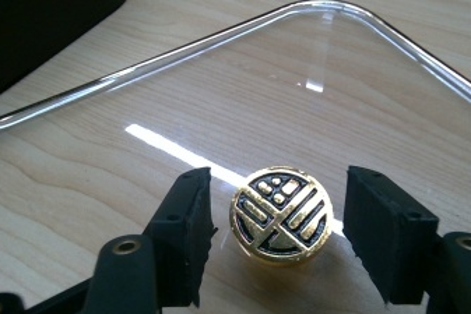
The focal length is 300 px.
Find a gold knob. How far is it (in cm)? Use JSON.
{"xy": [280, 217], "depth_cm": 9.3}
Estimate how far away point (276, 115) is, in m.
0.156
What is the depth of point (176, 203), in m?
0.078
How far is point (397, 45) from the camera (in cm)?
18.0
